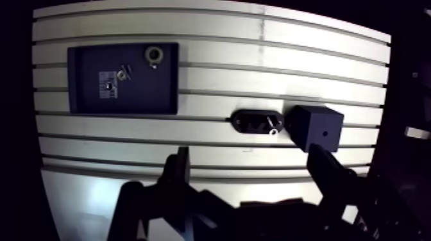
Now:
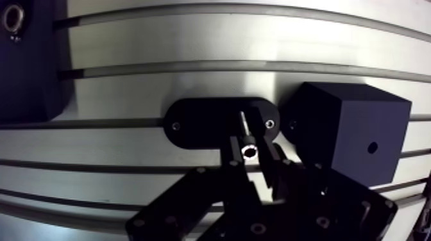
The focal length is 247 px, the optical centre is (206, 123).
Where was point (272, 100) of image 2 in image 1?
[281, 112]
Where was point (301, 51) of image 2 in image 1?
[295, 90]
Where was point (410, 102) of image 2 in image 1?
[343, 115]
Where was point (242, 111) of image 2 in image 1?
[268, 116]
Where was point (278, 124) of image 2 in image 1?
[283, 124]
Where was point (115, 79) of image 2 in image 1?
[209, 97]
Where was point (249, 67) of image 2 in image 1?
[271, 97]
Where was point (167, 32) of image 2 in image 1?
[237, 78]
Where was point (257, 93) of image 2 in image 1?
[275, 109]
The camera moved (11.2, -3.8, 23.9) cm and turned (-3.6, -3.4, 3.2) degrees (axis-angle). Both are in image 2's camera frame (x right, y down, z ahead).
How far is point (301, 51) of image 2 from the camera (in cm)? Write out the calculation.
In image 1: (295, 90)
Lens distortion: too large to triangulate
Estimated depth: about 20.2 cm
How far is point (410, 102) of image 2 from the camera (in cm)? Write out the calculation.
In image 1: (343, 115)
Lens distortion: too large to triangulate
Estimated depth: about 14.5 cm
